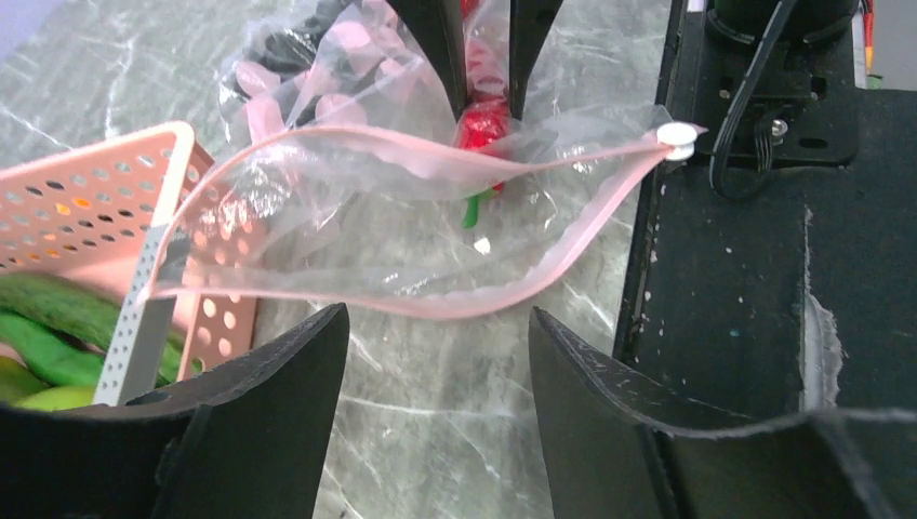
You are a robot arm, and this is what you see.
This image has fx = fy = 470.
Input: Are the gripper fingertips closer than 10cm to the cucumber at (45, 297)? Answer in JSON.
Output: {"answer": false}
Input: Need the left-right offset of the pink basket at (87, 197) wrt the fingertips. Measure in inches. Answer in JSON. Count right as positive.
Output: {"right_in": -8.1}
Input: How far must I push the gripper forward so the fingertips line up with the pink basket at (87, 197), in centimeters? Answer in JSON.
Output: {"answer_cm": 11.3}
